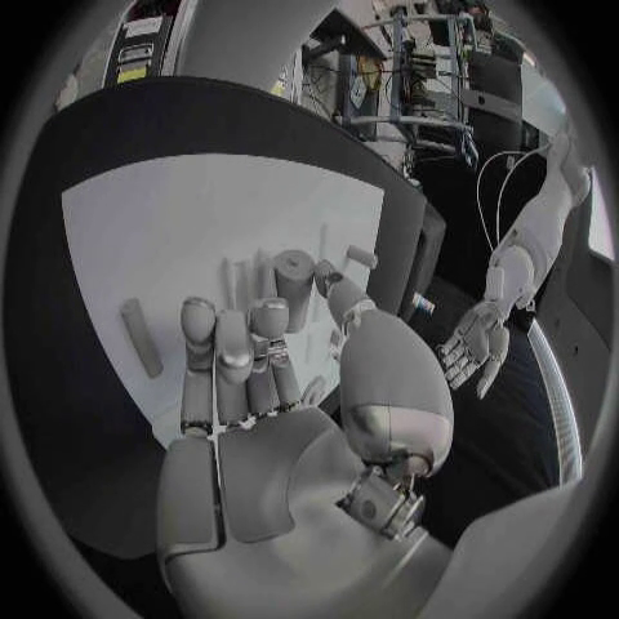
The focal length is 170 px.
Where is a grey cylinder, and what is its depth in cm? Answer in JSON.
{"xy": [293, 267], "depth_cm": 14.3}
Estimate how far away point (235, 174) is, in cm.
10.9
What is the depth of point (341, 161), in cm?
17.6
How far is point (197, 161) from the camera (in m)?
0.087
